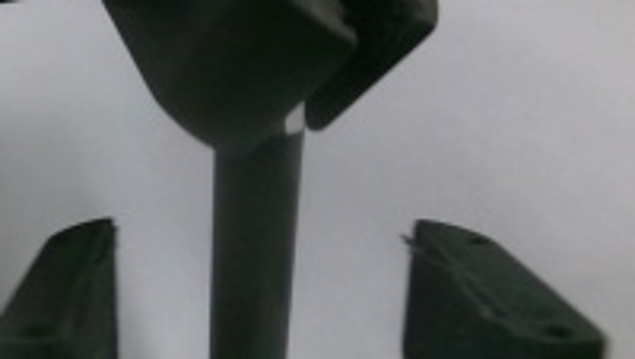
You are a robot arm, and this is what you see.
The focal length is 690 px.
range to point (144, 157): 28 centimeters.
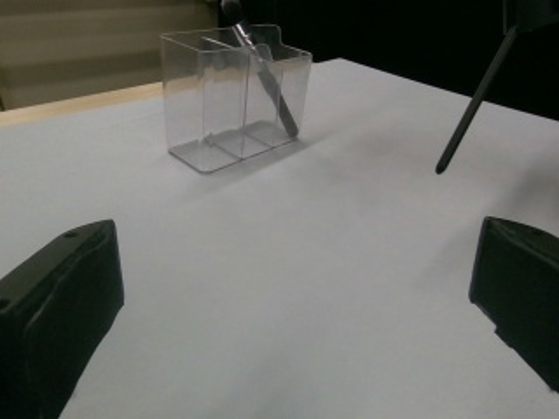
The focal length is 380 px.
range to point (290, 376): 18 centimeters.
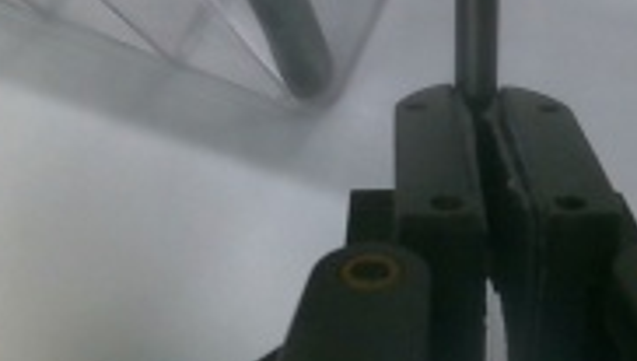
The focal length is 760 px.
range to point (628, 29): 16 centimeters.
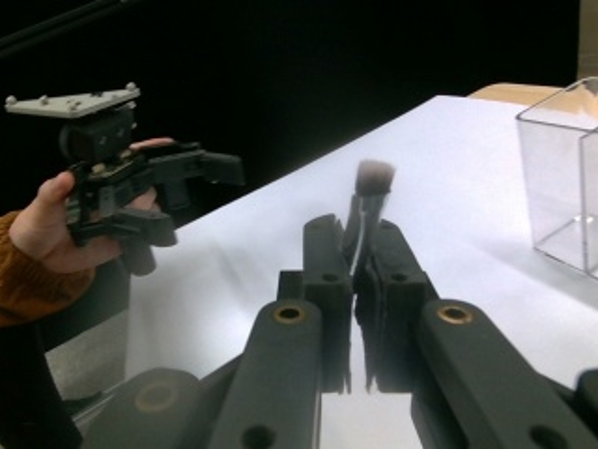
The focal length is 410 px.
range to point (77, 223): 26 centimeters.
